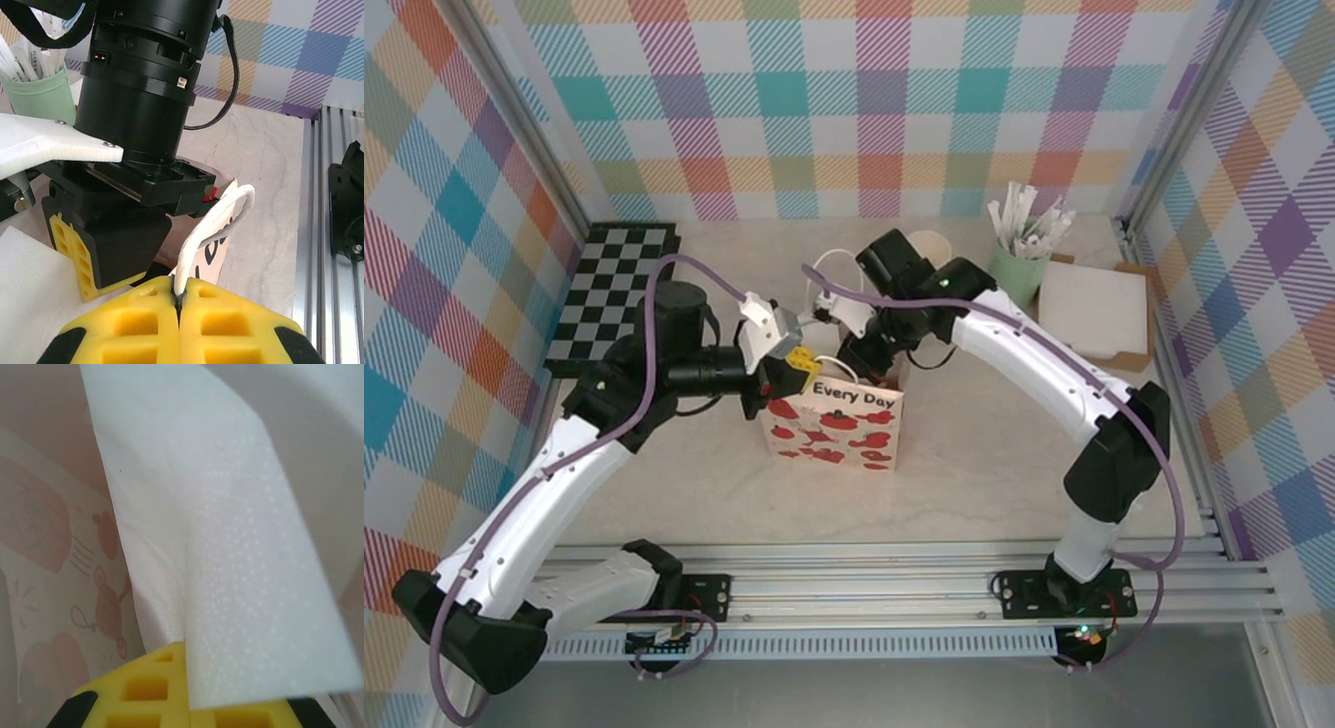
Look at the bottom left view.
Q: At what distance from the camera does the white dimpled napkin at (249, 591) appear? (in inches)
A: 2.2 inches
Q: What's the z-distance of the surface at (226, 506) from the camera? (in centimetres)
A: 6.1 centimetres
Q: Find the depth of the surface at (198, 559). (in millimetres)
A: 64 millimetres
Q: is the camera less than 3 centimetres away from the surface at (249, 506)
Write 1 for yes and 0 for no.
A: 0
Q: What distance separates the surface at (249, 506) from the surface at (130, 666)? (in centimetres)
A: 4.9 centimetres
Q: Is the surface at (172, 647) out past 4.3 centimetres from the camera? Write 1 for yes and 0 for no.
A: 1
